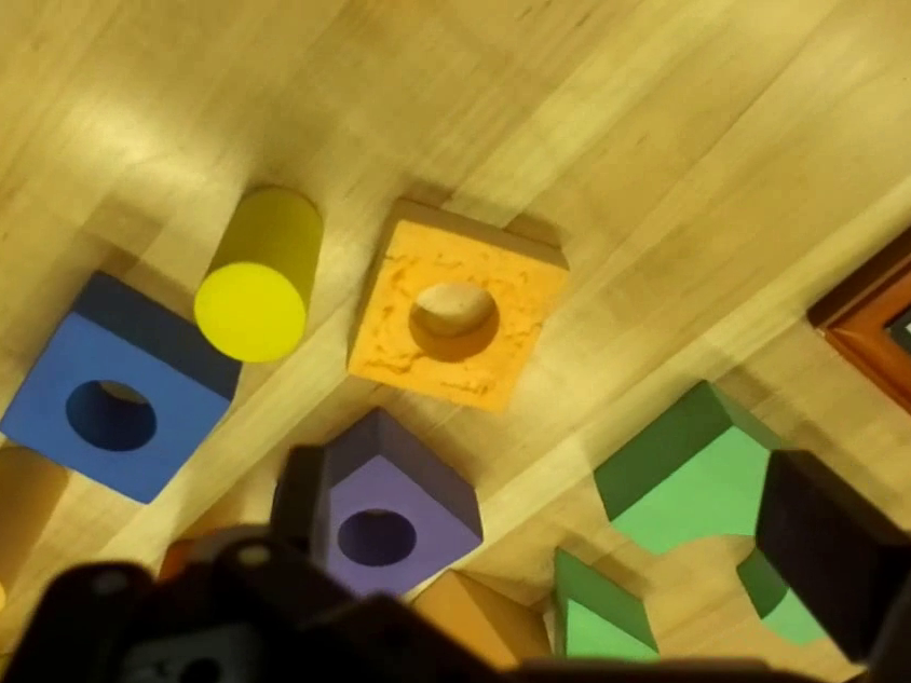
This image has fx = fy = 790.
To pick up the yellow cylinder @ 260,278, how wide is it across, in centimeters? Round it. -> 4 cm
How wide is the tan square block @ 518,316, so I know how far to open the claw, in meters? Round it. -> 0.07 m
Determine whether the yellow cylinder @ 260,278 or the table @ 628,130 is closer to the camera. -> the yellow cylinder
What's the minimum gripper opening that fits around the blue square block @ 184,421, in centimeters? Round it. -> 7 cm
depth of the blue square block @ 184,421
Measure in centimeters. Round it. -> 34 cm
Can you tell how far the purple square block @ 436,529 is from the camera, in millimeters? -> 374 mm
